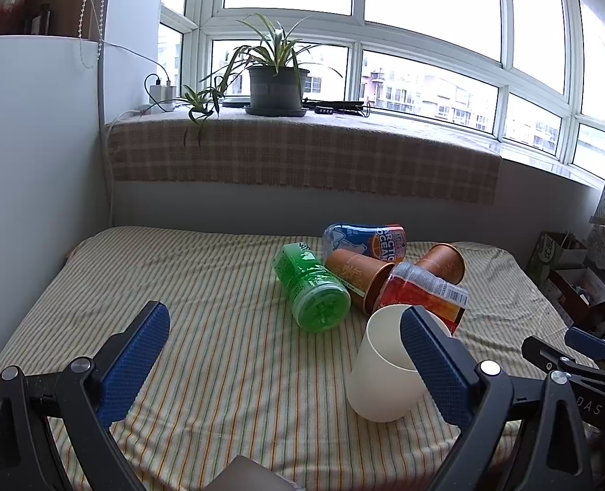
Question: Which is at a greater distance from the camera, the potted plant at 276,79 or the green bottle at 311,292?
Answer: potted plant

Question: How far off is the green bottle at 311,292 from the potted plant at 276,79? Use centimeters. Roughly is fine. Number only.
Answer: 48

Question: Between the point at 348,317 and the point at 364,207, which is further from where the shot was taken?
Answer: point at 364,207

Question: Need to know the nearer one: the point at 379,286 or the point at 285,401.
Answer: point at 285,401

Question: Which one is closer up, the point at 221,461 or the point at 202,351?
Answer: point at 221,461

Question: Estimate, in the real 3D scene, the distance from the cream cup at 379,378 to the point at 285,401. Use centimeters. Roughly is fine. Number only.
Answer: 10

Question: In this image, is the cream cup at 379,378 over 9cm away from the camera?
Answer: yes

